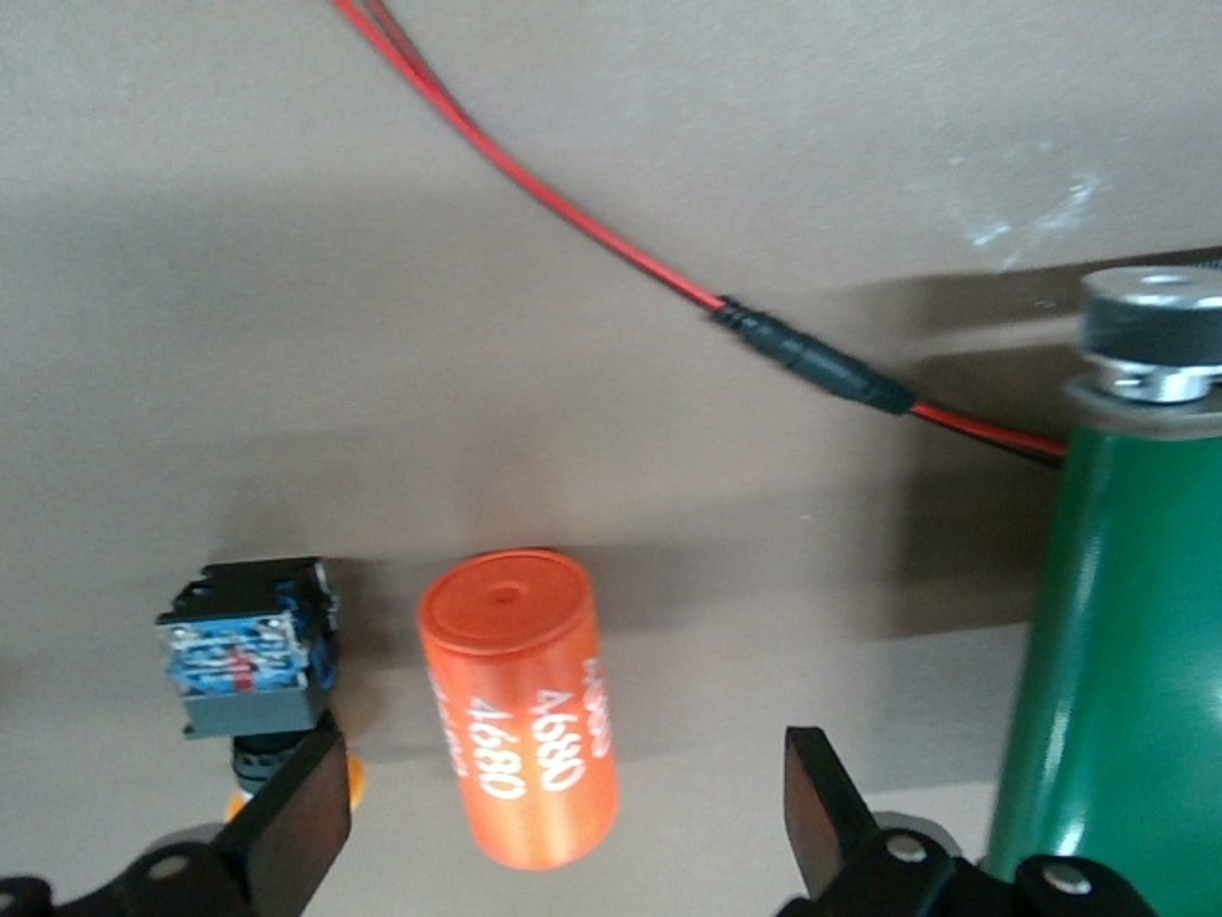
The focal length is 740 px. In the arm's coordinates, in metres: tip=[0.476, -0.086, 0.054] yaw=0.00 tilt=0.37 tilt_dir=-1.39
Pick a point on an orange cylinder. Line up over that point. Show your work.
Orange cylinder: at (506, 621)
Where the gripper would land: (569, 669)
Offset right in the image: about -0.015 m
Offset up in the image: about 0.011 m
Image right, in the arm's axes = (cos(yaw), sin(yaw)) = (cos(0.00), sin(0.00)) = (1.000, 0.000)
Image up, in the arm's axes = (-sin(yaw), cos(yaw)) = (0.000, 1.000)
Move = offset right * image right + offset up * image up = -0.015 * (1.000, 0.000) + 0.011 * (0.000, 1.000) = (-0.015, 0.011) m
Goal = tip + move = (0.476, -0.086) + (-0.015, 0.011) = (0.461, -0.075) m
Distance to move = sqrt((-0.015)^2 + 0.011^2) = 0.019 m
Lined up before the move (within 0.02 m)? 0.019 < 0.02, so yes
